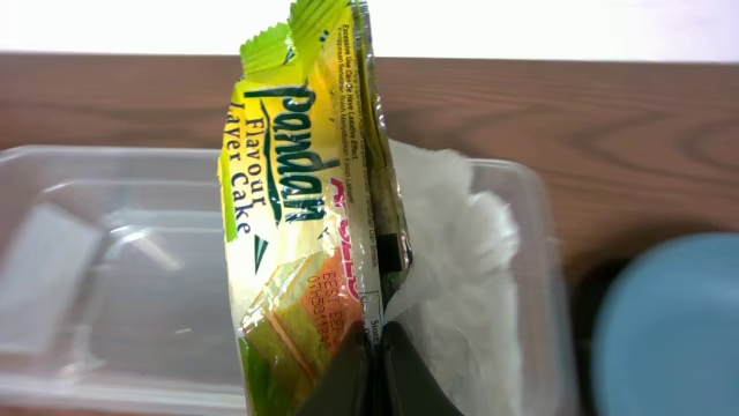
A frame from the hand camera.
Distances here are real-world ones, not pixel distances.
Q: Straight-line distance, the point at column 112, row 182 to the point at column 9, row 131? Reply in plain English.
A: roughly 0.223 m
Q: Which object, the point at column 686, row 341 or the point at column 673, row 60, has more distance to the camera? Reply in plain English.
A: The point at column 673, row 60 is further away.
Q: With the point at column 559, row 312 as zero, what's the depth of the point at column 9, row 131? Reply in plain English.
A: About 0.102 m further away.
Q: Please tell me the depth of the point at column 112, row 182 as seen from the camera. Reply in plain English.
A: Roughly 0.252 m.
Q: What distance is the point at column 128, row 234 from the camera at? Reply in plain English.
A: It's 0.302 m away.
